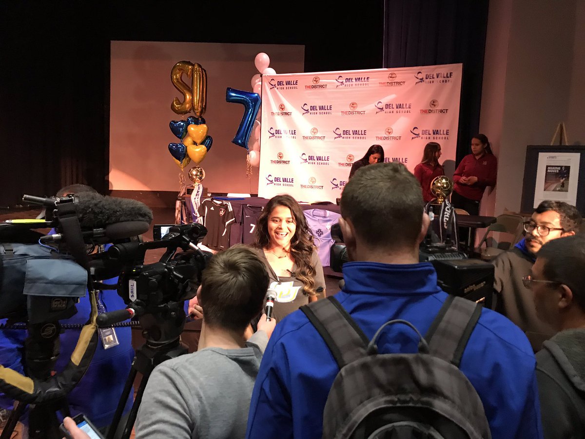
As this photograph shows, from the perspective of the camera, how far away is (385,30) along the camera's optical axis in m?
5.79

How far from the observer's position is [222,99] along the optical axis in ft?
25.0

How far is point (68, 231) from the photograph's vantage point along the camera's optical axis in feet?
3.73

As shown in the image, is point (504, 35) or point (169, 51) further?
point (169, 51)

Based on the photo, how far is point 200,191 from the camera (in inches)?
213

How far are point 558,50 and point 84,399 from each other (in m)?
4.52

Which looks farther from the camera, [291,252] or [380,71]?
[380,71]

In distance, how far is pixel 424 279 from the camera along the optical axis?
70 centimetres

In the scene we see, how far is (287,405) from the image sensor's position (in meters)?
0.69

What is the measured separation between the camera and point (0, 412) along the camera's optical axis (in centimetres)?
207

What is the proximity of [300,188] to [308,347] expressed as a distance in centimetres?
484

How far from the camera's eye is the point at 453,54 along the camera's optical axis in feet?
16.6

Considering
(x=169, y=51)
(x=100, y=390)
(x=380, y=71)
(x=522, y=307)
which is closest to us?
(x=100, y=390)

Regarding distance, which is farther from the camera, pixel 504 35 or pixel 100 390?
pixel 504 35

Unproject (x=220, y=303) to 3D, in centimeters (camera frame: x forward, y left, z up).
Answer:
(103, 16, -19)

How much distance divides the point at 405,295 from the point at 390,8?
5788 millimetres

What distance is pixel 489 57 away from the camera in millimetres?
4754

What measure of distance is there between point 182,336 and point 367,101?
3523 millimetres

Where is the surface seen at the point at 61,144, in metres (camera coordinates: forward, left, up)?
(7.79, 3.95, 1.29)

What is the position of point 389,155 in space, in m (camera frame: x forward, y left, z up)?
(5.09, -1.08, 0.71)

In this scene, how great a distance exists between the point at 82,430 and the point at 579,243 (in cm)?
124

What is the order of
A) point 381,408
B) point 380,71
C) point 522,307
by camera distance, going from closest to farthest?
1. point 381,408
2. point 522,307
3. point 380,71

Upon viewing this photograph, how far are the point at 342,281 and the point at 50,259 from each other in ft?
2.50
